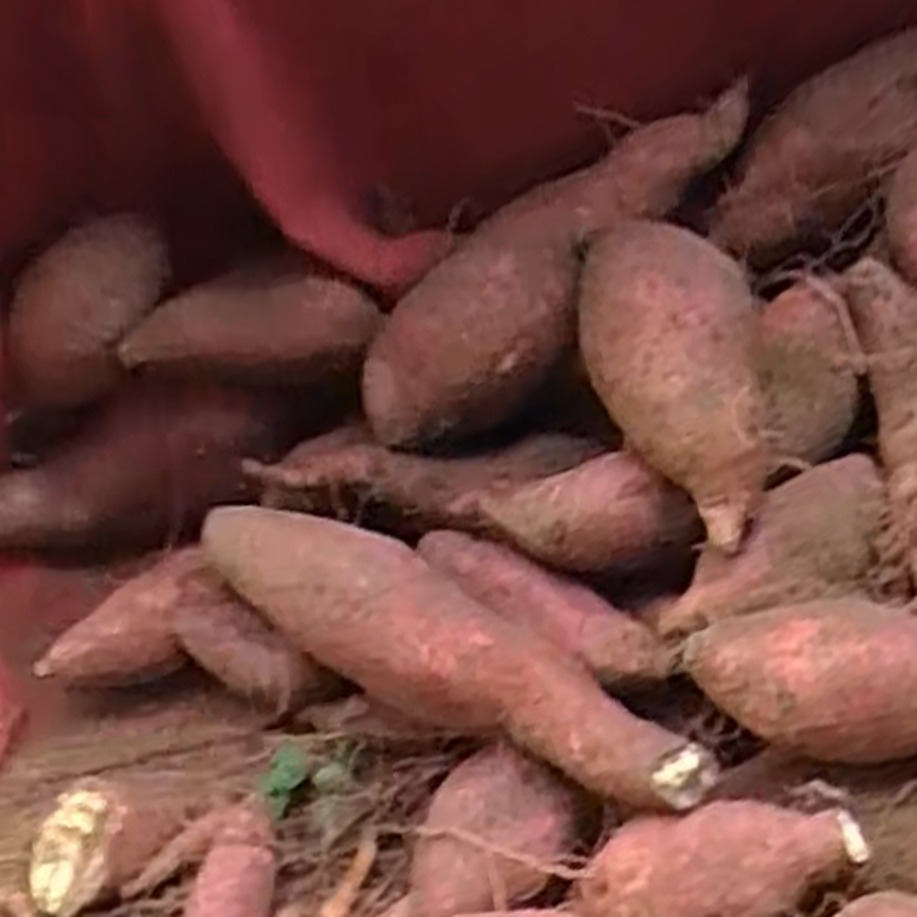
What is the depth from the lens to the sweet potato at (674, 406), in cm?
53.9
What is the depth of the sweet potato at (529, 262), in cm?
61.5
